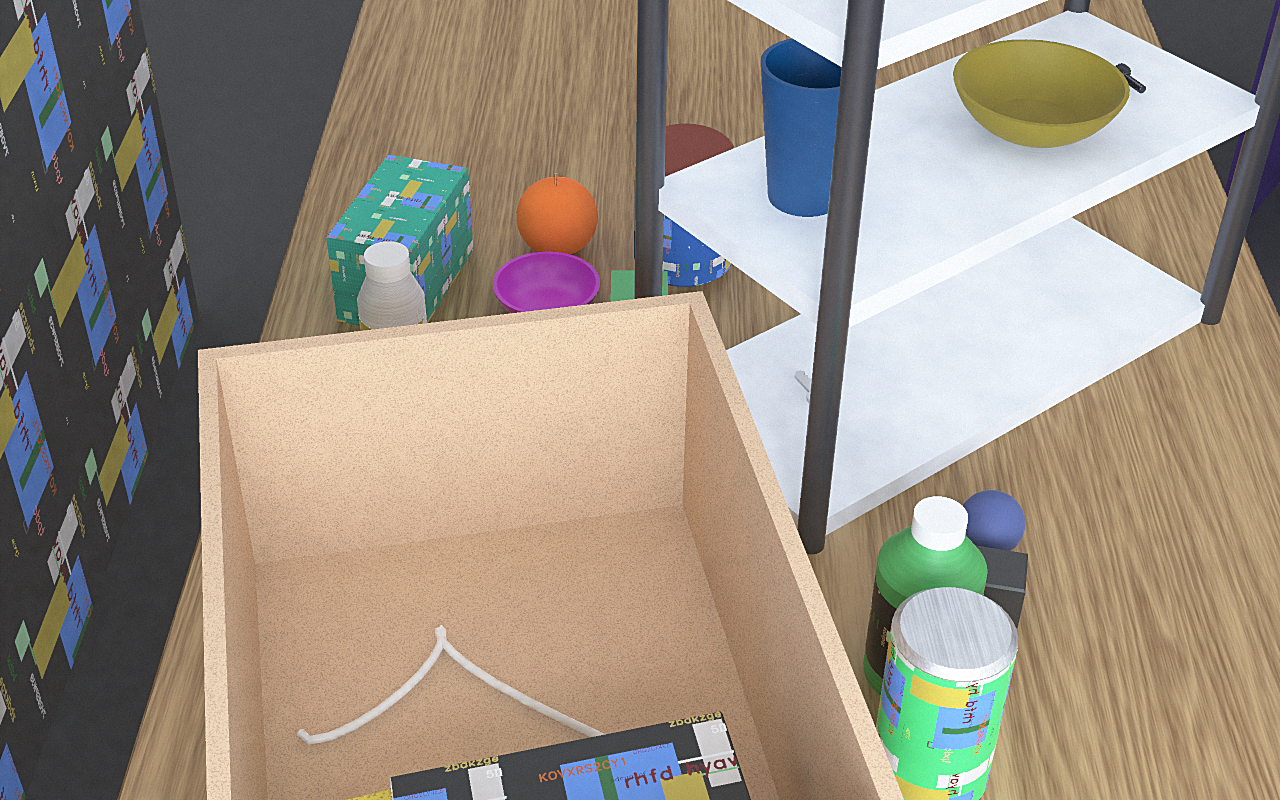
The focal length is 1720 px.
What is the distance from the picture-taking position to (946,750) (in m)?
0.915

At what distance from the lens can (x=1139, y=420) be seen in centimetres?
121.9

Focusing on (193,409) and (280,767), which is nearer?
(280,767)

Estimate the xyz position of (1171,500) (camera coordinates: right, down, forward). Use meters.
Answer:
(0.357, 0.067, 1.156)

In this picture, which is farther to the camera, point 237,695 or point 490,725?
point 490,725

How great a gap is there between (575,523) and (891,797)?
16.19 inches

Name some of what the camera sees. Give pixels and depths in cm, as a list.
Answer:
- bowl [545,282]: 132.9 cm
- cup [799,126]: 102.9 cm

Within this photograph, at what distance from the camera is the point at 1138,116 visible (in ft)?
3.855

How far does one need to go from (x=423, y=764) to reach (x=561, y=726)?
0.270 feet

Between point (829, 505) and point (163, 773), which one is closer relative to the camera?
point (163, 773)

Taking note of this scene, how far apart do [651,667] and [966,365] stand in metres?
0.358

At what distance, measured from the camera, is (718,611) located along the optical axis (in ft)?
3.500

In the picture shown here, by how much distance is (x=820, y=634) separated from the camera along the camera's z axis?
832 millimetres

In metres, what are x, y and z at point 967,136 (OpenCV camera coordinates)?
(0.219, -0.176, 1.153)

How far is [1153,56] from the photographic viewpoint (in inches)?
48.80

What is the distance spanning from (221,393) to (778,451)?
378 millimetres

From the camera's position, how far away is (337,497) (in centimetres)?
107.7

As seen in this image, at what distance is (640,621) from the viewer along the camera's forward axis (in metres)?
1.063
